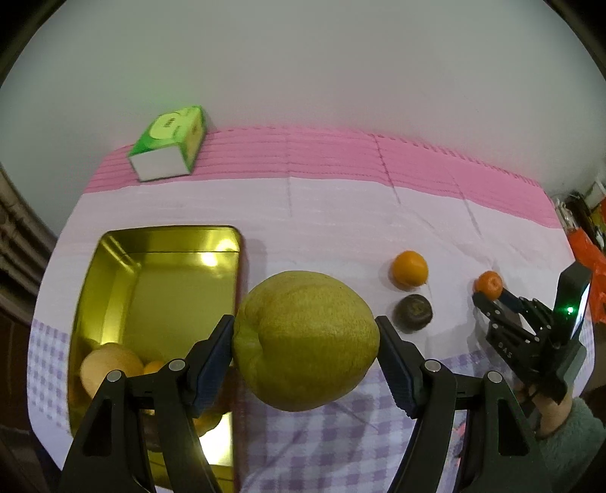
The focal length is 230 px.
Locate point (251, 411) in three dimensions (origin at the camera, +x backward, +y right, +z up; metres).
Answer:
(-0.163, -0.045, -0.132)

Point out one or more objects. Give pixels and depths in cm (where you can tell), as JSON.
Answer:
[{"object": "gold toffee tin", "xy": [114, 277], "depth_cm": 20.7}, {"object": "pale round fruit", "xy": [106, 366]}, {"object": "big yellow-green citrus", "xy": [307, 339], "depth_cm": 8.2}]

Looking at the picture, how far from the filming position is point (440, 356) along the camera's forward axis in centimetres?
19.4

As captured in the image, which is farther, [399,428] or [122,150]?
[122,150]

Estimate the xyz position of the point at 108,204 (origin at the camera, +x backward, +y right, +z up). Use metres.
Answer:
(-0.268, -0.312, 0.083)

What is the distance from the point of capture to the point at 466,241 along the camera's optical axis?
27.4 centimetres

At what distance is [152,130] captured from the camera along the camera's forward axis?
269 millimetres

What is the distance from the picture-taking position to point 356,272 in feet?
0.78

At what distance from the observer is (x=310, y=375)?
8.1cm

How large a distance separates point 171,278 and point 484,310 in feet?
1.15

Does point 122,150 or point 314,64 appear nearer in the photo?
point 314,64

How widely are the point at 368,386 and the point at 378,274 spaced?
0.12m

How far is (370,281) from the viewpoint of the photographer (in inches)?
9.23

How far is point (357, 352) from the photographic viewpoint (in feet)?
0.28

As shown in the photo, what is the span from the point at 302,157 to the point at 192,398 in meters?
0.34

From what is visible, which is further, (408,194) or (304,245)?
(408,194)

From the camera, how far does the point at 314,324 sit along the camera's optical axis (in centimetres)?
8.4

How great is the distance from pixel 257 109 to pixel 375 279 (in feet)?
1.10
